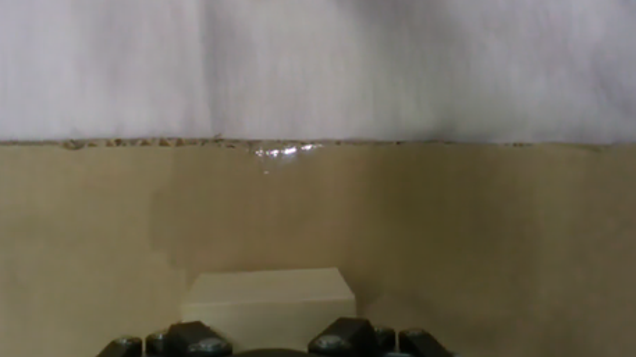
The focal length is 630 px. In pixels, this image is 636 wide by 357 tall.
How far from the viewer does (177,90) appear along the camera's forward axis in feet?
0.918

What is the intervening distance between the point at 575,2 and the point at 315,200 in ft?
0.477

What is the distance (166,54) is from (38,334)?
5.40 inches

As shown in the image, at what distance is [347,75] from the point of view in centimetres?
28.1

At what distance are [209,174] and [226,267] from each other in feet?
0.139

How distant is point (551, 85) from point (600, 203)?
0.056 m

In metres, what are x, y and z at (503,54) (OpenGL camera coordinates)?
(0.082, 0.055, -0.284)

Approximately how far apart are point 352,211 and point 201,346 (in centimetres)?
15.9

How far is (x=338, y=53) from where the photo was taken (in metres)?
0.280

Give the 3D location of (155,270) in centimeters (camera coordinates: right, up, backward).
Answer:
(-7.3, -4.1, -27.9)

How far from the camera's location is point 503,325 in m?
0.286

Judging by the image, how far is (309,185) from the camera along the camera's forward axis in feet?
0.921

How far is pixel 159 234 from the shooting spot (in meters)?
0.278

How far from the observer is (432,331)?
28.5 centimetres

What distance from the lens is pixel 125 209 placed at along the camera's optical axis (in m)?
0.277

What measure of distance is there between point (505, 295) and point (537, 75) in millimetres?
98

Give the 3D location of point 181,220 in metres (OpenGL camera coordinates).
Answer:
(-0.061, -0.019, -0.279)

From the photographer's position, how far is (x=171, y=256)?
27.9 centimetres
